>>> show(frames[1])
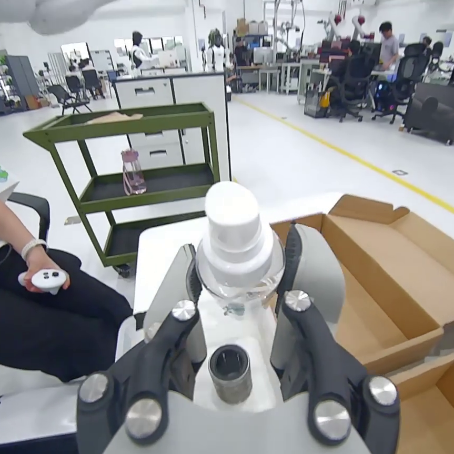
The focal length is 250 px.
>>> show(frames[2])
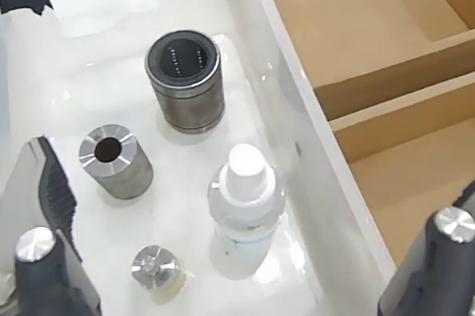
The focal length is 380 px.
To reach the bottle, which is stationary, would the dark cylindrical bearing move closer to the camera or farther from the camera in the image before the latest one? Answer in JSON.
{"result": "farther"}
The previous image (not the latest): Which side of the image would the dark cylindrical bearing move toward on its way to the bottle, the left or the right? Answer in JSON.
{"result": "left"}
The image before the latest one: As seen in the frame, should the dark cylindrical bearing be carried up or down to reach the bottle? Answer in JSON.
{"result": "up"}
